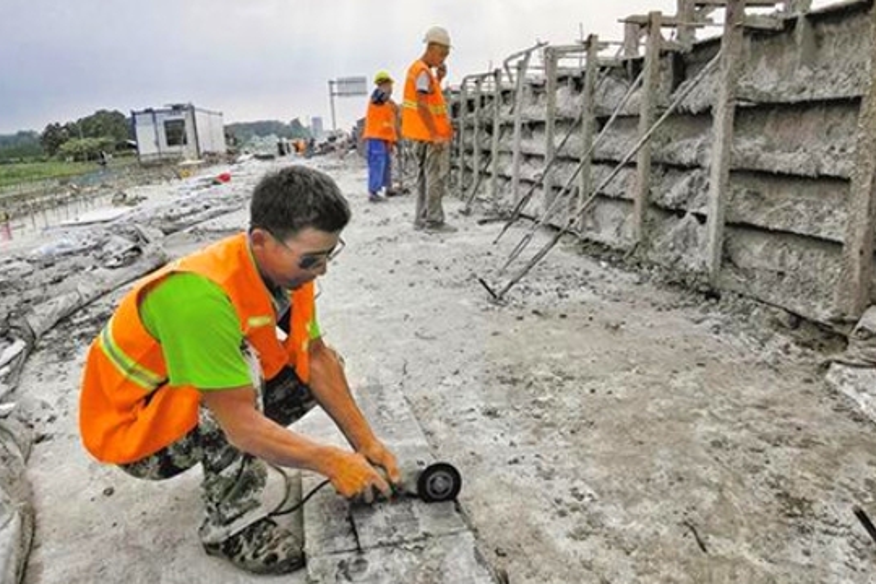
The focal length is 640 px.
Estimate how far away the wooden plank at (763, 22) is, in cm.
389.8
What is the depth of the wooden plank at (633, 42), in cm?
634.4
